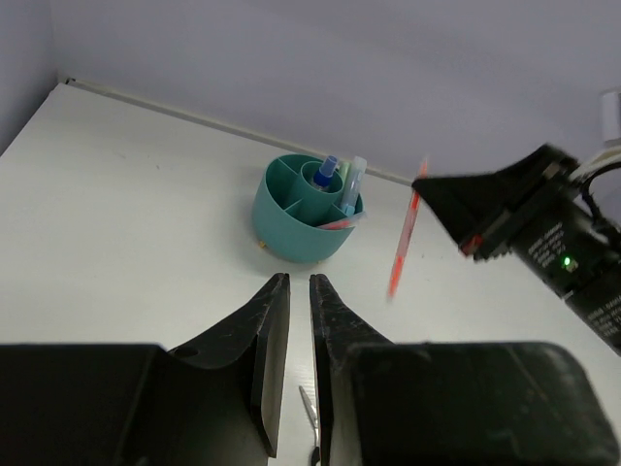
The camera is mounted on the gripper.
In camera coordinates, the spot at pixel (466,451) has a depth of 1.1 in.
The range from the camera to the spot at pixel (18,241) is 16.6 in.
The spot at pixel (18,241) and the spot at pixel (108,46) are 14.2 in apart.
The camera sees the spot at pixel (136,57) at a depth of 24.3 in.
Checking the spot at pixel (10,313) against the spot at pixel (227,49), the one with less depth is the spot at pixel (10,313).
